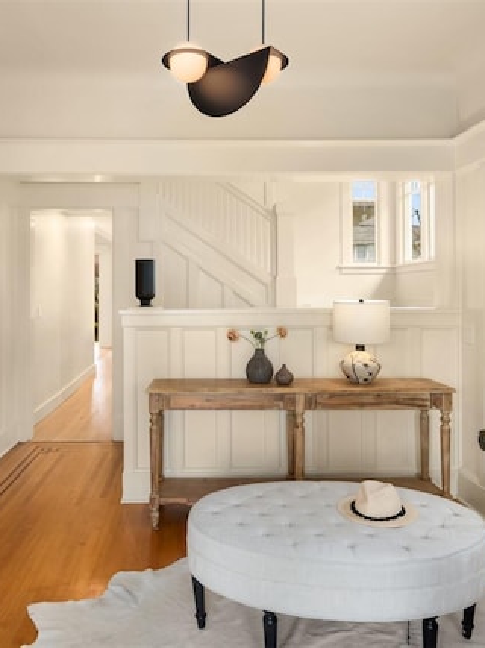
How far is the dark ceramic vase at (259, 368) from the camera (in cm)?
357.2
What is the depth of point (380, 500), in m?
2.154
